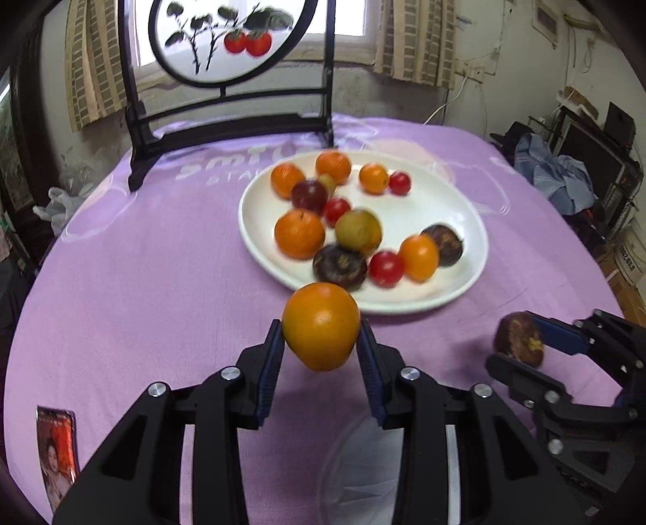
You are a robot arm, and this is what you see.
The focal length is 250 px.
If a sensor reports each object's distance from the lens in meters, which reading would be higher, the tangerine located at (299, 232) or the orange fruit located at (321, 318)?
the tangerine
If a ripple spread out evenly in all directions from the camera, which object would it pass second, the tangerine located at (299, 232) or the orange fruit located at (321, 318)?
the tangerine
